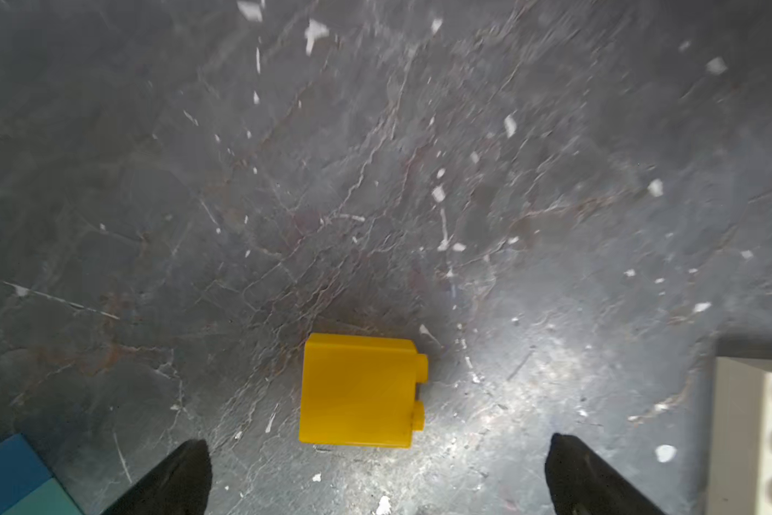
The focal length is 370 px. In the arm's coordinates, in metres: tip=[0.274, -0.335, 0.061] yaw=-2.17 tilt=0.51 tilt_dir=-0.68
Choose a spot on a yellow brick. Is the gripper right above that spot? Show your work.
Yellow brick: pixel (361, 391)
Going straight down, the gripper lands at: (375, 423)
Error right in the picture ≈ -0.005 m
Error up in the picture ≈ 0.010 m
Picture right, in the arm's axes = (cos(yaw), sin(yaw)) = (cos(-2.17), sin(-2.17)) = (-0.564, -0.826)
Picture up, in the arm's axes = (-sin(yaw), cos(yaw)) = (0.826, -0.564)
Move = error right × picture right + error up × picture up = -0.005 × (-0.564, -0.826) + 0.010 × (0.826, -0.564) = (0.011, -0.002) m
Target = tip + move = (0.274, -0.335) + (0.011, -0.002) = (0.285, -0.337) m
Length of the move = √(0.011² + (-0.002)²) = 0.011 m
Lined up (within 0.02 m)? 0.011 < 0.02, so yes
